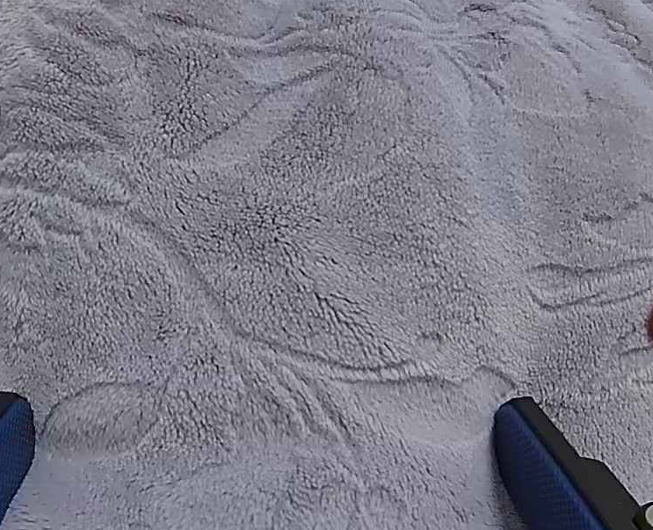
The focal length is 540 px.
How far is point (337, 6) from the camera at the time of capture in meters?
0.152

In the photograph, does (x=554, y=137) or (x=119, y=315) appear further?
(x=554, y=137)

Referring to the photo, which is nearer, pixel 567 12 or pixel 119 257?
pixel 119 257

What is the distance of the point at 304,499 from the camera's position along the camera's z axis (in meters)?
0.096

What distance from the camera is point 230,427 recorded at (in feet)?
0.330

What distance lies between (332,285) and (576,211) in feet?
0.233

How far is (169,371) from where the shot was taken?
10.2cm

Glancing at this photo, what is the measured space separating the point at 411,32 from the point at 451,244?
0.071m

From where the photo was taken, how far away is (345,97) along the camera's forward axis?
0.135m

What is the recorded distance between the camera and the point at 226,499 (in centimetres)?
9.4

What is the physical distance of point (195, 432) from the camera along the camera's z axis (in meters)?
0.099

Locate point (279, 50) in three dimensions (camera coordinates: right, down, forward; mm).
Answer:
(-12, -58, 138)

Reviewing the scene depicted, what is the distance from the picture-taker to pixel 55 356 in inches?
3.88

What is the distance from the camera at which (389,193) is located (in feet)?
0.413

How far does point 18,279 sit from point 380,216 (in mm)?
82

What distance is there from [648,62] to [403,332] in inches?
5.75

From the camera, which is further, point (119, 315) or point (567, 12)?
point (567, 12)

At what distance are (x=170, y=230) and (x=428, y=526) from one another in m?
0.082

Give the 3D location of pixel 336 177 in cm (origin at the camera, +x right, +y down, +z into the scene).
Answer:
(0.2, -2.0, 12.5)

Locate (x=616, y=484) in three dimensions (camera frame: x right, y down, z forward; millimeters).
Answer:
(52, 38, 79)

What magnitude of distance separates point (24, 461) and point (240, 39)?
0.117 metres
